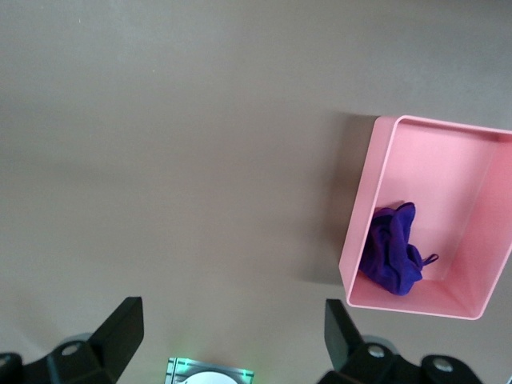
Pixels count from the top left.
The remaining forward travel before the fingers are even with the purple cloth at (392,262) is 0.349 m.
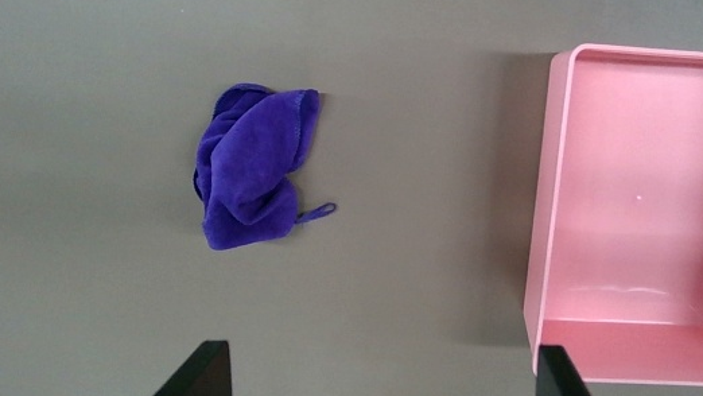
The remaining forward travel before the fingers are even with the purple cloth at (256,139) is 0.343 m.
